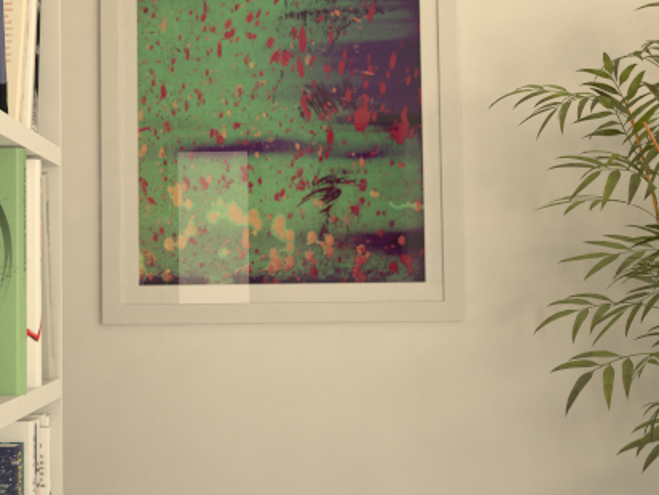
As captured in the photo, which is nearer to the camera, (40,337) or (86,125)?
(40,337)

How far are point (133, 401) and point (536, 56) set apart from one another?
3.98ft

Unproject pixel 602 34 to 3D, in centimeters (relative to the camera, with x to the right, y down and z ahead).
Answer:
(62, -49, 328)

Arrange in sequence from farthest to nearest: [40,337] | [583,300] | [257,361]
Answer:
1. [257,361]
2. [583,300]
3. [40,337]

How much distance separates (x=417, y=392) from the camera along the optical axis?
3.24m

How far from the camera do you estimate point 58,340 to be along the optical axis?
2168 mm

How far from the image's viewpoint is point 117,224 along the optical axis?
10.5ft

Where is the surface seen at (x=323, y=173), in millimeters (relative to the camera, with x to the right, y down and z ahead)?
(-15, -170, 3234)

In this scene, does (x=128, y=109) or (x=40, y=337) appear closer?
(x=40, y=337)

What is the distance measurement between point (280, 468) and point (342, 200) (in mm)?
623

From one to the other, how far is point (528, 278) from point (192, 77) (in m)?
0.89

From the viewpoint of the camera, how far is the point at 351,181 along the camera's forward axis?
3.23 meters

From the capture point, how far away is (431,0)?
325 cm

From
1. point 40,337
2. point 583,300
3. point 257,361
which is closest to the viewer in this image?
point 40,337

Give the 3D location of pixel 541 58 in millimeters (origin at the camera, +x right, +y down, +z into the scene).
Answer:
(484, -434, 3272)

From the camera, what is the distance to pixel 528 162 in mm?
3266

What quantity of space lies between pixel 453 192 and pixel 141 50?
786 mm

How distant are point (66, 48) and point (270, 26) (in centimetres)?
48

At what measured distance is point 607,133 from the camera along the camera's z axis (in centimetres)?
291

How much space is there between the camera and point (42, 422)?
6.87ft

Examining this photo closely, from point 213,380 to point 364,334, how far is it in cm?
36

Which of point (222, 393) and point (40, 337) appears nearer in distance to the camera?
point (40, 337)

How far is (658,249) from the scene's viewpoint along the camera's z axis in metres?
3.04
